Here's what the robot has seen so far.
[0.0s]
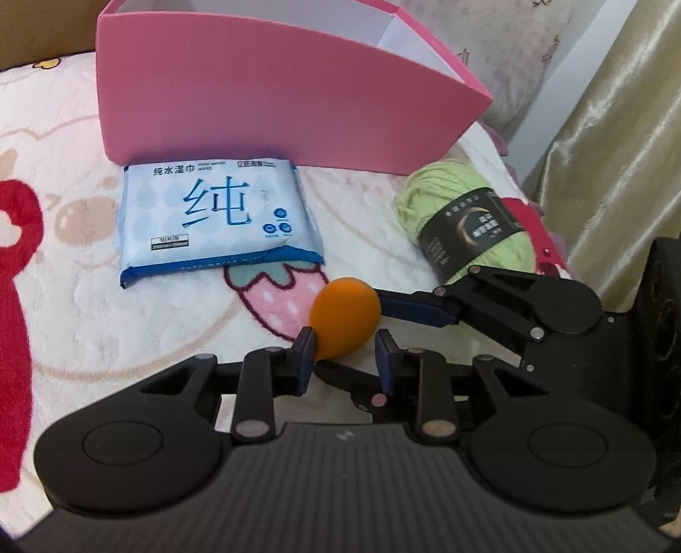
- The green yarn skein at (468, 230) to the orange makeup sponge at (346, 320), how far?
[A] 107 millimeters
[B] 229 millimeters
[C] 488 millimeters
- [A]
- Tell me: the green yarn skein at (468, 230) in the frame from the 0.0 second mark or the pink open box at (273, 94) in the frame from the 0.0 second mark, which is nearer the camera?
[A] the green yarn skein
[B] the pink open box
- [B]
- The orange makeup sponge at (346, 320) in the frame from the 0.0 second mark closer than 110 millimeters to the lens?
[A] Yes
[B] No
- [B]
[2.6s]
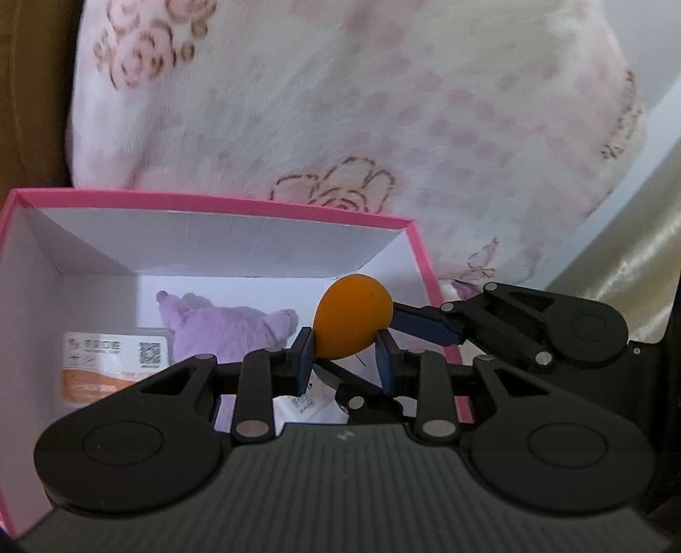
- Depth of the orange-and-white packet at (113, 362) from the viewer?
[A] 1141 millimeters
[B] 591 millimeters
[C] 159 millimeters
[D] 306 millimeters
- [C]
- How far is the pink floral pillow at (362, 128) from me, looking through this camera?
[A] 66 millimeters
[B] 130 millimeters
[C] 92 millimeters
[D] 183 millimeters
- [D]
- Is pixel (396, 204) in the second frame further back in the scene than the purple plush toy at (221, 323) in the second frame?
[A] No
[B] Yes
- [B]
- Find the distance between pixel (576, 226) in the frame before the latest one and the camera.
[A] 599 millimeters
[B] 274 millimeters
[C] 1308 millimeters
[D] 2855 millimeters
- [A]
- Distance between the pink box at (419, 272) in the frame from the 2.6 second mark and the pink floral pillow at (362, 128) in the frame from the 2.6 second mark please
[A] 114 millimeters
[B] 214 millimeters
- [A]
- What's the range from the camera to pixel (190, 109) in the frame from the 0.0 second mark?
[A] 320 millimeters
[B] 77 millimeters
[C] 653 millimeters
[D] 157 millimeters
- [D]
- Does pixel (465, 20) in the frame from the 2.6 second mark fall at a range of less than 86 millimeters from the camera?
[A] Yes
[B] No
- [B]
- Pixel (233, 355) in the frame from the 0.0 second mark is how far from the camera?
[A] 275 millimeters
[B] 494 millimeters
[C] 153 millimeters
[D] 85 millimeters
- [C]
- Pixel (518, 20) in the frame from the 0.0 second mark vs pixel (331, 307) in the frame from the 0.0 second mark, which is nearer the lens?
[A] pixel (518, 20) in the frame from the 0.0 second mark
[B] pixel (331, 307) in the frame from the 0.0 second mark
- [B]
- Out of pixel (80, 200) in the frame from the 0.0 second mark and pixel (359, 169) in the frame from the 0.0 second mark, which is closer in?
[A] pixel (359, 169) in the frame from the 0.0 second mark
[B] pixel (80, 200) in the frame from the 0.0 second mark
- [B]
